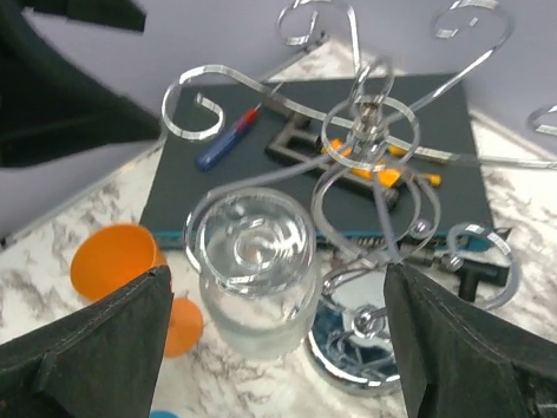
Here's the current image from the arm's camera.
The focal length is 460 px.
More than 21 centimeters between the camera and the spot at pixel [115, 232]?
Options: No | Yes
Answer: Yes
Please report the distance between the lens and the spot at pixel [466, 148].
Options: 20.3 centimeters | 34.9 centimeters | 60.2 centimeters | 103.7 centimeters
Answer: 60.2 centimeters
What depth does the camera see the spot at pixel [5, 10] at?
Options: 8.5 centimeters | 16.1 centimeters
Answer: 16.1 centimeters
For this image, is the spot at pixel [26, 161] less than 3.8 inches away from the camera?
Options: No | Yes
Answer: No
